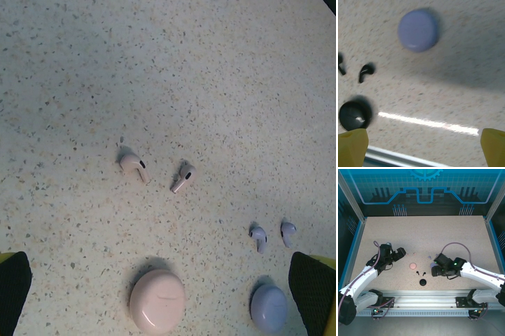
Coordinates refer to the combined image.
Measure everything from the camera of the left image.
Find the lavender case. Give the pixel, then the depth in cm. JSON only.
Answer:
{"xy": [269, 306], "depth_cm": 29.2}

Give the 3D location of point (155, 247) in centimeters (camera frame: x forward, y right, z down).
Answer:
(23.8, -1.1, 7.0)

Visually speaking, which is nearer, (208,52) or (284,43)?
(208,52)

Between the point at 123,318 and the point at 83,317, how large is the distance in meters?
0.034

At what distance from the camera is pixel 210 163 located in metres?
0.289

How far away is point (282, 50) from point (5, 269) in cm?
43.8

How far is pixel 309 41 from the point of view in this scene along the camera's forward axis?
0.459 metres

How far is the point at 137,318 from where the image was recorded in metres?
0.205

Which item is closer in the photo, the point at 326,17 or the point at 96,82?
the point at 96,82

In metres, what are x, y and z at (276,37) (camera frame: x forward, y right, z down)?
(0.397, 0.157, -0.189)

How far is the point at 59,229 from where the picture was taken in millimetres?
192

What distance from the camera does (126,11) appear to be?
0.246 meters

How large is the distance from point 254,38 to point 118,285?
341 mm

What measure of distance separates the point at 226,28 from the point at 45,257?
1.030ft

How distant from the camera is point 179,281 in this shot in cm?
22.8

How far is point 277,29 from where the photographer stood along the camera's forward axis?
0.401 metres

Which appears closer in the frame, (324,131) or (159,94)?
(159,94)

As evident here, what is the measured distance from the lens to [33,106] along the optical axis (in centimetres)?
19.0
